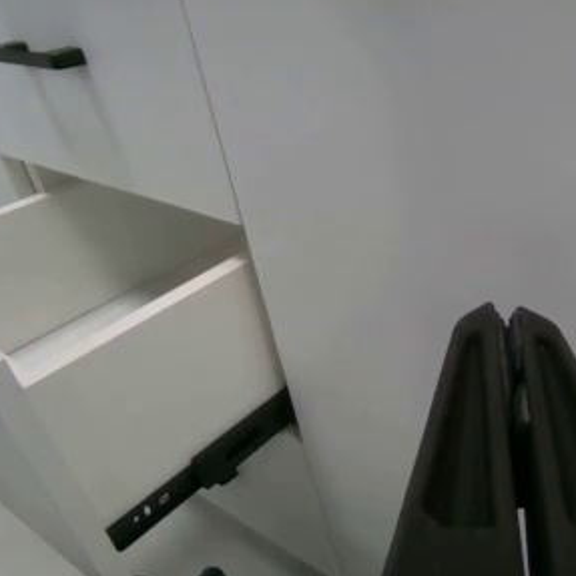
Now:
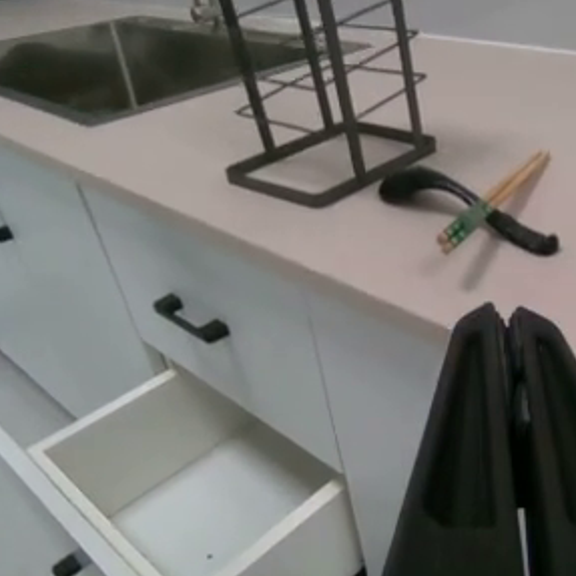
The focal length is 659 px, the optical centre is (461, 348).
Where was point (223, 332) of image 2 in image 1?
[78, 60]
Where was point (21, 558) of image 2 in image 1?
out of view
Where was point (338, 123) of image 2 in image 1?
out of view
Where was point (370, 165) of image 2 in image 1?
out of view
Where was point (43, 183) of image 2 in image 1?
out of view
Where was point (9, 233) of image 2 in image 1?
out of view
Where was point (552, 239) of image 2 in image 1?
out of view
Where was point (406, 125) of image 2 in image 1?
out of view
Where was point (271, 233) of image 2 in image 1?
out of view
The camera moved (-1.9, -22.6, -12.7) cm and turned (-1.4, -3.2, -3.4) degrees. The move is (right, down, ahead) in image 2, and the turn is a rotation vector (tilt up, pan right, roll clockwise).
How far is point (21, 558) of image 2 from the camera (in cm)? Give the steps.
In image 1: out of view, so can't triangulate
Depth ≈ 117.8 cm
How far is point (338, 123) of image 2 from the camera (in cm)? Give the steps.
In image 1: out of view, so can't triangulate
Depth ≈ 64.7 cm
